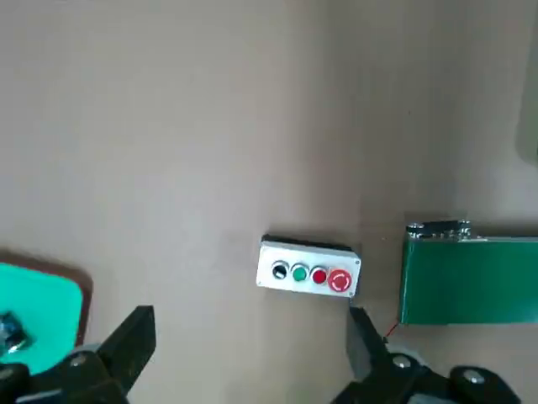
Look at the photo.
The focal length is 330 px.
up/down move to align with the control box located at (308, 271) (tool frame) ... 10.4 centimeters down.
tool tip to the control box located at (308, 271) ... 39.3 centimeters.
